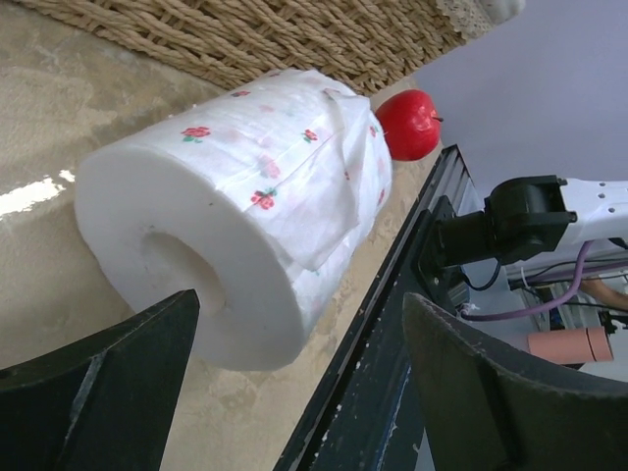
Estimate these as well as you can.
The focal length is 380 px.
How close are the fingertips to the cream-wrapped paper towel roll, distance-wise? Measure in inches. Answer in JSON.
=> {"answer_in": 1.9}
Quick one: is the wicker basket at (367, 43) leftward of the tool tip? Answer in JSON.
=> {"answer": false}
gripper to the glossy apple: go left or go right? Answer in JSON.
=> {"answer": "right"}
